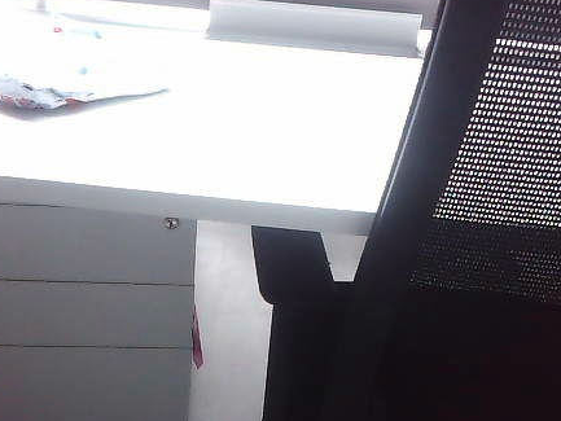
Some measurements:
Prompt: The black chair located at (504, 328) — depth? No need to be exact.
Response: 20 inches.

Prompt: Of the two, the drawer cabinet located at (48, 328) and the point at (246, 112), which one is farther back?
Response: The drawer cabinet located at (48, 328).

